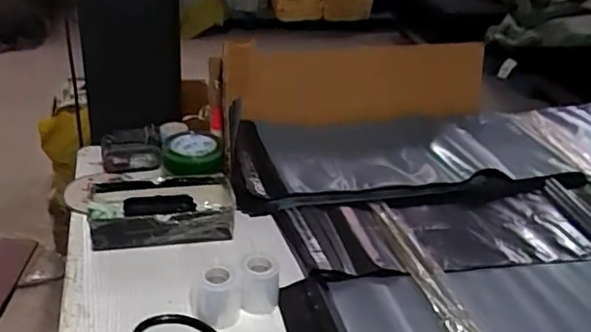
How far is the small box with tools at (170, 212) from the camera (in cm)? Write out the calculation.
Endpoints: (87, 217), (235, 205)
Actual size ≈ 23.6 cm
Apparent size = √((235 - 87)² + (217 - 205)²) = 148 px
Focal length ≈ 560 px
Depth = focal length · actual size / apparent size = 560 · 23.6 / 148 = 89.3 cm
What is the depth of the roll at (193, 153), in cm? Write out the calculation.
Endpoints: (162, 153), (223, 153)
Actual size ≈ 10.6 cm
Apparent size = 223 - 162 = 61 px
Depth = focal length · actual size / apparent size = 560 · 10.6 / 61 = 97.3 cm
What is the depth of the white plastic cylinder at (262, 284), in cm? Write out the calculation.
Endpoints: (260, 255), (259, 314)
Actual size ≈ 7.8 cm
Apparent size = √((260 - 259)² + (314 - 255)²) = 59 px
Depth = focal length · actual size / apparent size = 560 · 7.8 / 59 = 74.0 cm
